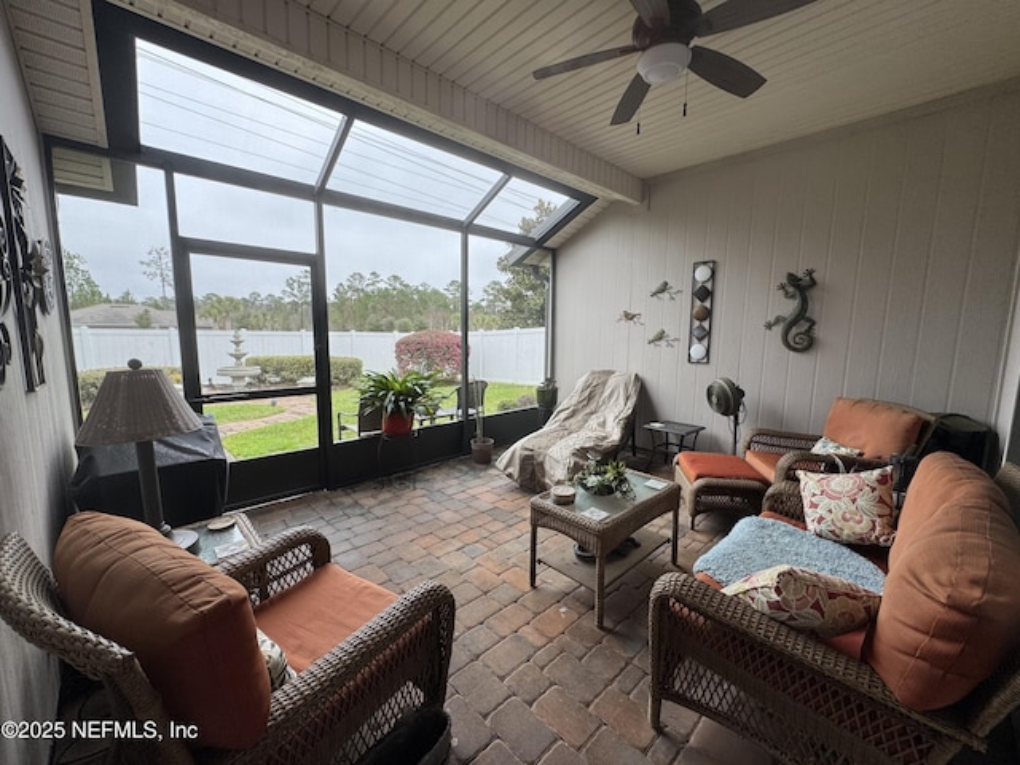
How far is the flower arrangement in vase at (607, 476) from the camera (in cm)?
247.1
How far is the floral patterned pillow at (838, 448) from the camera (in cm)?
282.8
